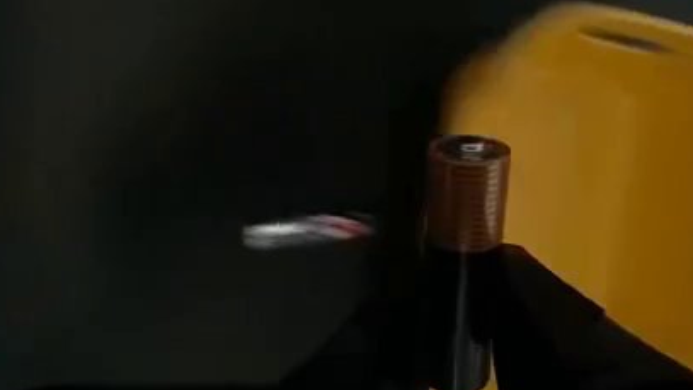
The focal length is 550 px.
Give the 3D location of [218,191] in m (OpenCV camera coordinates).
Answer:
(-0.044, -0.001, 0.197)

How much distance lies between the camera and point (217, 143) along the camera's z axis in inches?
7.64

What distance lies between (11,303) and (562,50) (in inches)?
8.19

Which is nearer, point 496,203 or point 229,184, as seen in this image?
point 496,203

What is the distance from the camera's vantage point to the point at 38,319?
0.628ft

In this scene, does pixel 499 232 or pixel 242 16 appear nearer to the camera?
pixel 499 232

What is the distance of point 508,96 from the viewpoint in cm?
20.7

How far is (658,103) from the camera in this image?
0.199m

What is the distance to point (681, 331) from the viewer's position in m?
0.197

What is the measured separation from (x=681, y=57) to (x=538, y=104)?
5.4cm

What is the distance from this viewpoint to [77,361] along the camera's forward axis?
19.7 centimetres

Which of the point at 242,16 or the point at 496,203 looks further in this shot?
the point at 242,16

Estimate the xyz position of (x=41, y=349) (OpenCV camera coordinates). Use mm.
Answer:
(-100, 51, 193)

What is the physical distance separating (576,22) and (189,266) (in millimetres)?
149

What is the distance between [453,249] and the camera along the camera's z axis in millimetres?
89

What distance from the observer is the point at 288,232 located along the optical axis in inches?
8.06

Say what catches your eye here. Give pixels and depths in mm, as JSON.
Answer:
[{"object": "copper-topped battery", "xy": [465, 210], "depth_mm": 87}]

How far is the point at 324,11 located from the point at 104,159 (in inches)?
3.49
